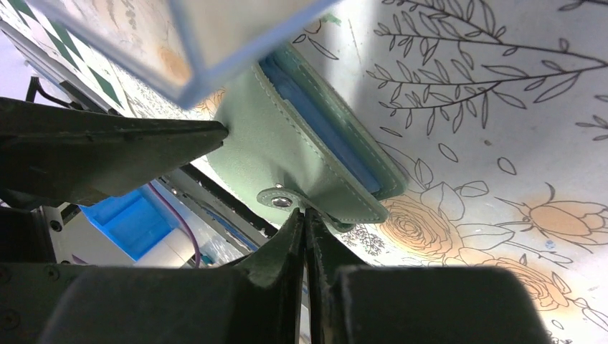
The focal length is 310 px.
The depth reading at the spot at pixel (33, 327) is 0.10 m.
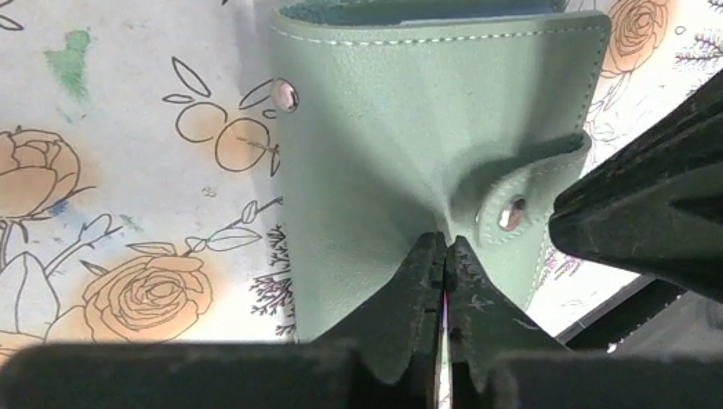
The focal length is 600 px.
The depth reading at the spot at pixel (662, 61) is 0.17 m.
